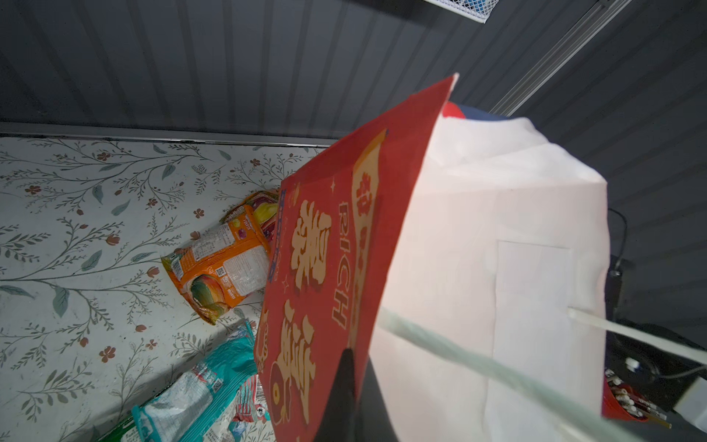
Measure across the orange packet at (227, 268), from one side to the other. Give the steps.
True span ~ 11.0 cm
Edge pixels: (205, 234), (245, 297)
Span in pixels = sqrt((245 - 205)**2 + (297 - 234)**2) = 75 px
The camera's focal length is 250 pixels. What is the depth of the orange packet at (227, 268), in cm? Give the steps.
Distance = focal length * true span / span in pixels = 250 * 11.0 / 75 = 36.7 cm
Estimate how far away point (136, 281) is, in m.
0.36
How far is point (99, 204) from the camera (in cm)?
38.6
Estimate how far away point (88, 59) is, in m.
0.36
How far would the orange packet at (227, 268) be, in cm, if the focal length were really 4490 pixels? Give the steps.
Distance = focal length * true span / span in pixels = 4490 * 11.0 / 75 = 658.5 cm
